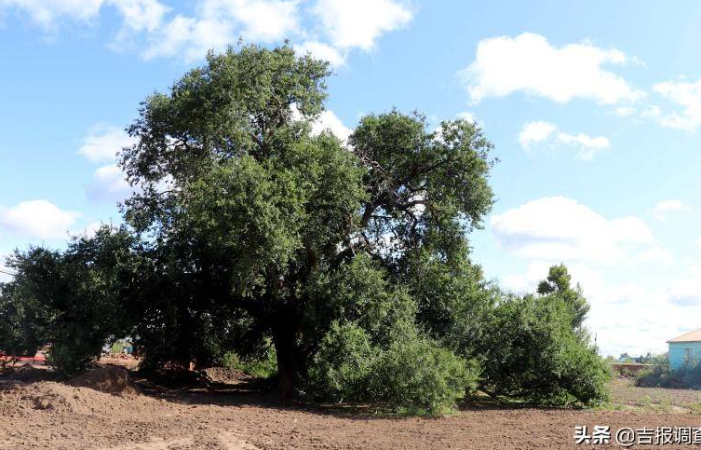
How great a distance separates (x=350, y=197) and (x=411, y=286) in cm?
454

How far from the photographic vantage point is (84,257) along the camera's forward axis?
20378mm

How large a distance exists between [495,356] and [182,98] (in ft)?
44.9

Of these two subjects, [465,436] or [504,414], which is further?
[504,414]

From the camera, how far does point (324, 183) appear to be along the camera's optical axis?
17.5 metres

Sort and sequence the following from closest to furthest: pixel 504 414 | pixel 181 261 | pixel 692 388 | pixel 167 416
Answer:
pixel 167 416, pixel 504 414, pixel 181 261, pixel 692 388

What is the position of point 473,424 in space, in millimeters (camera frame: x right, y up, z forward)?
(3070, -4973, 14279)

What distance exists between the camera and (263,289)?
1750 centimetres

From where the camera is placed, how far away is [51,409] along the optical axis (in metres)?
12.9

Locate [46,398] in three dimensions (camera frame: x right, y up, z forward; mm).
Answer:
(-7043, -4005, 13266)

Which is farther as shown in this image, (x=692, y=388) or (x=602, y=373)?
(x=692, y=388)

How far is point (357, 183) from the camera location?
18.5 m

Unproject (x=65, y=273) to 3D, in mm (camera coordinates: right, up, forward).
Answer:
(-9594, -1627, 19273)

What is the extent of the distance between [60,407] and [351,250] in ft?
33.8

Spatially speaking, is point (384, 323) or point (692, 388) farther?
point (692, 388)

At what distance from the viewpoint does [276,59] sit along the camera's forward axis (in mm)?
19293

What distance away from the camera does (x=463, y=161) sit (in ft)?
67.4

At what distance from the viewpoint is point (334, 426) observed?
1343cm

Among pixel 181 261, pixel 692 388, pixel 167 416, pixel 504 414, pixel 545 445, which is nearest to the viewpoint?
pixel 545 445

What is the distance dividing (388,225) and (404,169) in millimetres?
2364

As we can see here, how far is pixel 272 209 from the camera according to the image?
1540 cm

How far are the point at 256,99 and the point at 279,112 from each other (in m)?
1.52

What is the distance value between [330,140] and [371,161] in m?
2.96
